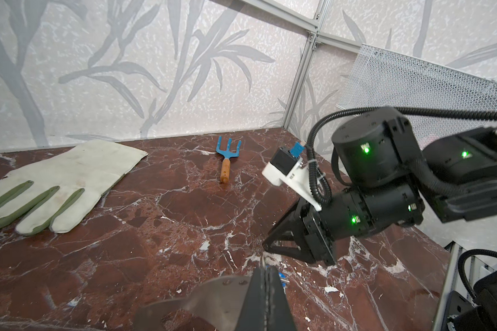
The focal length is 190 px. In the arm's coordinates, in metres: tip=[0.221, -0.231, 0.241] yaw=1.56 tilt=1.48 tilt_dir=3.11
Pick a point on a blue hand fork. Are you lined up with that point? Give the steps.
Blue hand fork: pixel (226, 165)
Going straight down, the gripper lands: below the picture
Error right in the picture: about -0.055 m
Error up in the picture: about 0.394 m
Picture right, in the arm's axes = (cos(yaw), sin(yaw)) = (cos(1.56), sin(1.56)) = (0.011, 1.000)
Picture up, in the arm's axes = (-sin(yaw), cos(yaw)) = (-1.000, 0.011)
Move = error right * picture right + error up * picture up = -0.055 * (0.011, 1.000) + 0.394 * (-1.000, 0.011) = (-0.395, -0.051) m
Goal = tip + move = (0.221, -0.231) + (-0.395, -0.051) = (-0.174, -0.282) m
Length of the move = sqrt((-0.395)^2 + (-0.051)^2) = 0.398 m
Lined up (within 0.02 m)? 0.398 >= 0.02, so no
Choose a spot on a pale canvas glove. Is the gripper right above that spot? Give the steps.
Pale canvas glove: pixel (53, 189)
Going straight down, the gripper lands: below the picture
Error right in the picture: about -0.324 m
Error up in the picture: about 0.211 m
Picture right, in the arm's axes = (cos(yaw), sin(yaw)) = (cos(1.56), sin(1.56)) = (0.011, 1.000)
Picture up, in the arm's axes = (-sin(yaw), cos(yaw)) = (-1.000, 0.011)
Move = error right * picture right + error up * picture up = -0.324 * (0.011, 1.000) + 0.211 * (-1.000, 0.011) = (-0.215, -0.322) m
Goal = tip + move = (0.221, -0.231) + (-0.215, -0.322) = (0.006, -0.553) m
Length of the move = sqrt((-0.215)^2 + (-0.322)^2) = 0.387 m
Lined up (within 0.02 m)? 0.387 >= 0.02, so no
